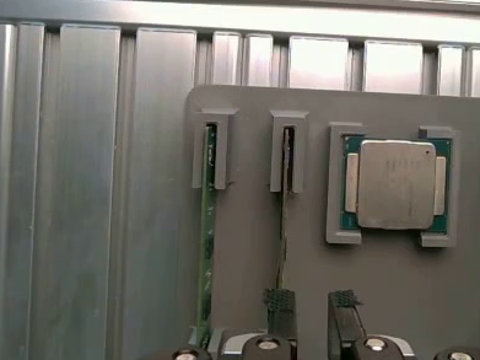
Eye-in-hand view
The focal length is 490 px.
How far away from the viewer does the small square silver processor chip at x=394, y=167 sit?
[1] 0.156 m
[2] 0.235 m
[2] 0.235 m

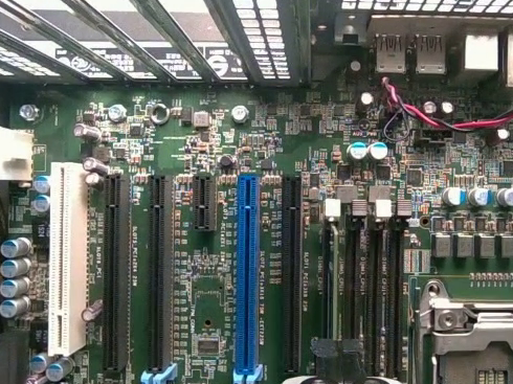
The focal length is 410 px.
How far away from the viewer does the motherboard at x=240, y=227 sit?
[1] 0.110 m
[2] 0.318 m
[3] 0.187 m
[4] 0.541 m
[3] 0.187 m

